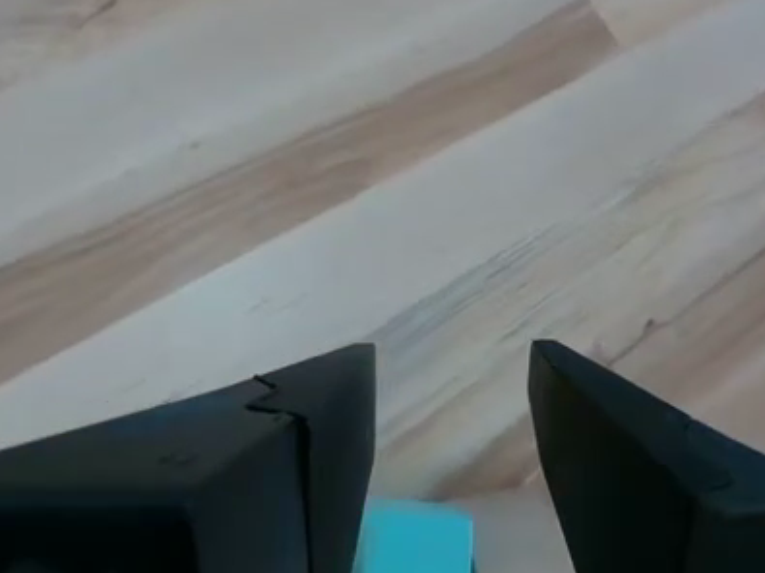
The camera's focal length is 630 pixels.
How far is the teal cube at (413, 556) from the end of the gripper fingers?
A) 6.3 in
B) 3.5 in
B)

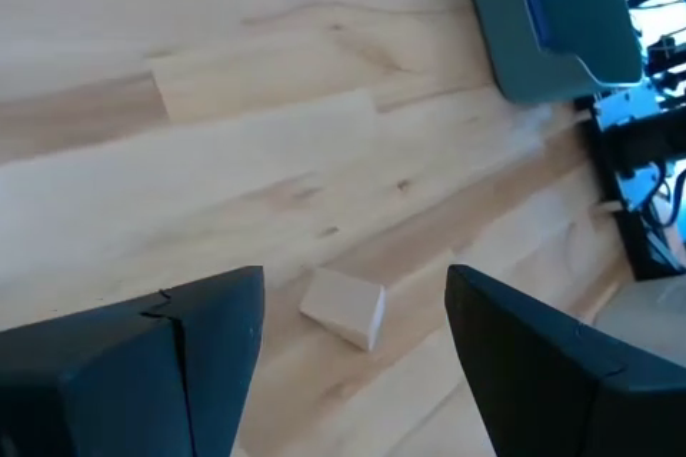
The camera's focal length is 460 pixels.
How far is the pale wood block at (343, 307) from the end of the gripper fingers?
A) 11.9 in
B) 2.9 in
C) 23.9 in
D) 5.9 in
D)

